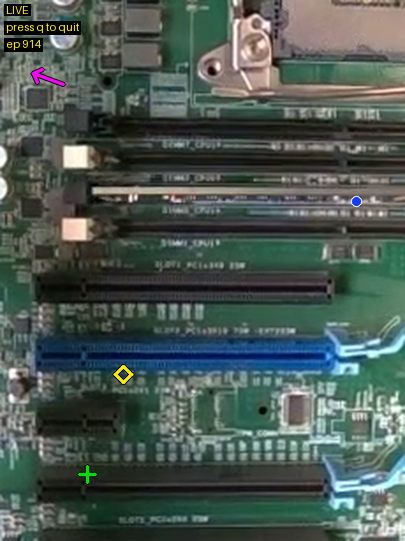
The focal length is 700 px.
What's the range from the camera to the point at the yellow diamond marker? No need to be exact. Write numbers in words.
twenty-two centimetres
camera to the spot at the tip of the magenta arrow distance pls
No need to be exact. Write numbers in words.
twenty-one centimetres
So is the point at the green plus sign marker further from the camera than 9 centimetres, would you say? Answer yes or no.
yes
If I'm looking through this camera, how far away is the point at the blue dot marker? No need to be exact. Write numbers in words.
twenty-one centimetres
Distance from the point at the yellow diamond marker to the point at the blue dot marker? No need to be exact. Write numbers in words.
nine centimetres
